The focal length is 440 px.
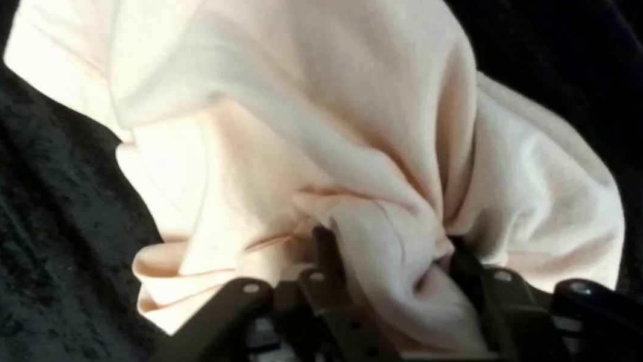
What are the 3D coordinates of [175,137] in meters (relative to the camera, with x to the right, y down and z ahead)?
(-0.057, -0.017, 0.170)

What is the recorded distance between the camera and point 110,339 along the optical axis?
22.7 centimetres

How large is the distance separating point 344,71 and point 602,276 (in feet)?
0.371

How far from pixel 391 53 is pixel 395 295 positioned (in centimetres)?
7.2

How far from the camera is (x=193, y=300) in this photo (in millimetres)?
182

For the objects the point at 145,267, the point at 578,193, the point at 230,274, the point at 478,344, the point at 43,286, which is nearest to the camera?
the point at 478,344

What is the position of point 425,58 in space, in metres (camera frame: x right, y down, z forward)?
(0.031, -0.037, 0.135)

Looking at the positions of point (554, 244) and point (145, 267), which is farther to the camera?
point (145, 267)

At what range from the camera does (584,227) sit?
0.145 meters

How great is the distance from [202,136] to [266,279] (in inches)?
2.28

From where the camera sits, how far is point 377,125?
0.466 feet

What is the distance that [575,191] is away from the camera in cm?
14.3

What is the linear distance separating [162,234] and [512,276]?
0.144 meters

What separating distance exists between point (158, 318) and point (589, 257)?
0.557 ft

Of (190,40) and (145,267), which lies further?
(145,267)

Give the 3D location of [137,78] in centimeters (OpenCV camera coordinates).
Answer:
(-6.7, -3.7, 16.0)

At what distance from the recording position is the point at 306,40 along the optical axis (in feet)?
0.468

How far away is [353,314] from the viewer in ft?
0.329

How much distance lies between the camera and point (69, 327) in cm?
22.8

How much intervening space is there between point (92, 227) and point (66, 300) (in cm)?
4.8

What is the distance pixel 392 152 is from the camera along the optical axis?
0.472 ft

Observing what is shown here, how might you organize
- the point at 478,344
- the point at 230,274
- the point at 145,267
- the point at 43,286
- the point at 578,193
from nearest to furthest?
the point at 478,344
the point at 578,193
the point at 230,274
the point at 145,267
the point at 43,286

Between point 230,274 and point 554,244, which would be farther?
point 230,274
